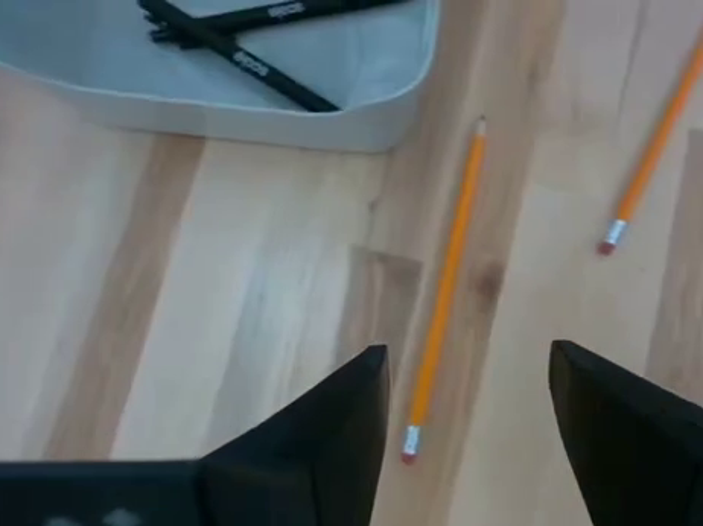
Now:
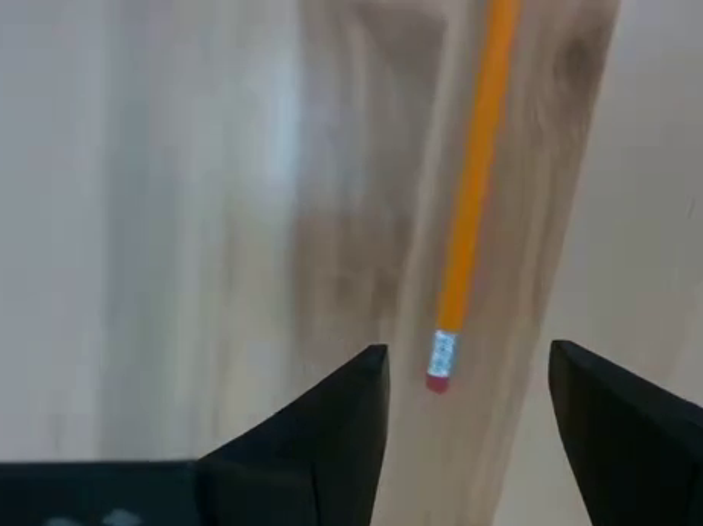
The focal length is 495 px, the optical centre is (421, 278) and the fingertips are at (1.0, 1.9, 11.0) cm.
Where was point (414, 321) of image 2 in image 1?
[397, 419]
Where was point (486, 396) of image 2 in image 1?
[436, 469]
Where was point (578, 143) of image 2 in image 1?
[488, 326]
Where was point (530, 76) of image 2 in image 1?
[464, 291]
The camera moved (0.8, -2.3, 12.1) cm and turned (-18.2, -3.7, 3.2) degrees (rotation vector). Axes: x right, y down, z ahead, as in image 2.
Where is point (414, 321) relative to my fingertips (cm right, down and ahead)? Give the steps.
In image 1: (397, 419)
Lens distortion: small
Without the rotation = (397, 419) rotated by (18.2, 3.7, -3.2) degrees = (433, 258)
Parallax in y = 258 - 321 = -63 px
Pixels from centre = 258 - 278 = -20 px
Depth = (focal length × move down - pixels from centre × move ahead) / parallax = (495 × (-2.3) - (-20) × 12.1) / (-63) = (-1138.5 - (-242)) / (-63) = -896.5 / (-63) = 14.2 cm
Right of the camera = (x - centre x) × depth / focal length = (414 - 421) × 14.2 / 495 = -0.2 cm
Down from the camera = (y - centre y) × depth / focal length = (321 - 278) × 14.2 / 495 = 1.2 cm
From the fingertips = (right, down, depth) - fingertips = (-0.2, 1.2, 14.2) - (1.0, 1.9, 11.0) = (-1.2, -0.7, 3.2) cm
Between the fingers? no
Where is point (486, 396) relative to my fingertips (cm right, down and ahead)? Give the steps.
In image 1: (436, 469)
Lens distortion: small
Without the rotation = (436, 469) rotated by (18.2, 3.7, -3.2) degrees = (472, 302)
Parallax in y = 302 - 396 = -94 px
Pixels from centre = 302 - 278 = 24 px
Depth = (focal length × move down - pixels from centre × move ahead) / parallax = (495 × (-2.3) - 24 × 12.1) / (-94) = (-1138.5 - 290.4) / (-94) = -1428.9 / (-94) = 15.2 cm
Right of the camera = (x - centre x) × depth / focal length = (486 - 421) × 15.2 / 495 = 2.0 cm
Down from the camera = (y - centre y) × depth / focal length = (396 - 278) × 15.2 / 495 = 3.6 cm
From the fingertips = (right, down, depth) - fingertips = (2.0, 3.6, 15.2) - (1.0, 1.9, 11.0) = (1.0, 1.7, 4.2) cm
Between the fingers? no
